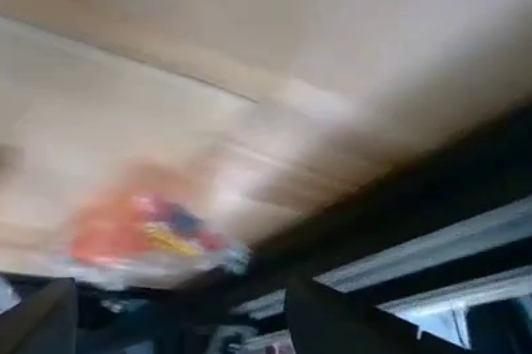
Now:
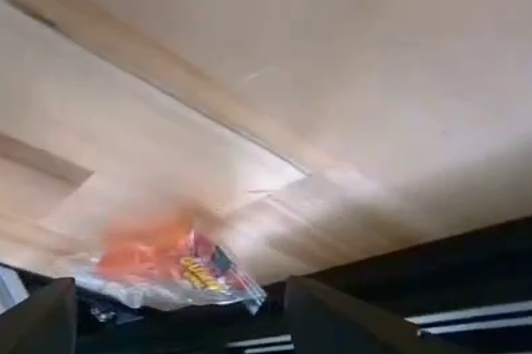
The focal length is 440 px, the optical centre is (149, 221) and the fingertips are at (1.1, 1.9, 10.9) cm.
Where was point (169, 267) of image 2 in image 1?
[133, 237]
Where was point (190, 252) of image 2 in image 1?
[151, 216]
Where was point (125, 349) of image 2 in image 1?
[136, 336]
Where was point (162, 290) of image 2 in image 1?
[136, 264]
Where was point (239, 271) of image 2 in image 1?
[211, 229]
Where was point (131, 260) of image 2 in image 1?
[96, 238]
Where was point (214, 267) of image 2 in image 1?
[180, 228]
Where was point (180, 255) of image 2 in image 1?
[141, 222]
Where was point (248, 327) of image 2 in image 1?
[245, 290]
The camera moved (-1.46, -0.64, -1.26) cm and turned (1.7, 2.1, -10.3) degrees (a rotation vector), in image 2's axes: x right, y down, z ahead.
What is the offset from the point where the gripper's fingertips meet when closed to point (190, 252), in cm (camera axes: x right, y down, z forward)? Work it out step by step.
Match in image 1: (151, 216)
Lens distortion: small
Corrected for the turn = (151, 216) rotated by (-1.7, -2.1, 10.3) degrees = (135, 228)
Disparity in x = 135 − 190 = -55 px
Pixels from centre = 135 − 149 = -14 px
Depth = (focal length × move right − pixels from centre × move ahead) / disparity = (440 × (-1.46) − (-14) × (-1.26)) / (-55) = (-642.4 − 17.64) / (-55) = -660.04 / (-55) = 12.0 cm
Right of the camera = (x − centre x) × depth / focal length = (190 − 149) × 12.0 / 440 = 1.1 cm
Down from the camera = (y − centre y) × depth / focal length = (252 − 221) × 12.0 / 440 = 0.8 cm
Offset = (right, down, depth) − fingertips = (1.1, 0.8, 12.0) − (1.1, 1.9, 10.9) = (0.0, -1.1, 1.1) cm
Between the fingers? maybe
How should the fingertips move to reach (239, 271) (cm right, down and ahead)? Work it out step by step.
Match in image 1: (211, 229)
Lens distortion: small
Corrected for the turn = (211, 229) rotated by (-1.7, -2.1, 10.3) degrees = (191, 251)
Disparity in x = 191 − 239 = -48 px
Pixels from centre = 191 − 149 = 42 px
Depth = (focal length × move right − pixels from centre × move ahead) / disparity = (440 × (-1.46) − 42 × (-1.26)) / (-48) = (-642.4 − (-52.92)) / (-48) = -589.48 / (-48) = 12.3 cm
Right of the camera = (x − centre x) × depth / focal length = (239 − 149) × 12.3 / 440 = 2.5 cm
Down from the camera = (y − centre y) × depth / focal length = (271 − 221) × 12.3 / 440 = 1.4 cm
Offset = (right, down, depth) − fingertips = (2.5, 1.4, 12.3) − (1.1, 1.9, 10.9) = (1.4, -0.5, 1.4) cm
Between the fingers? maybe
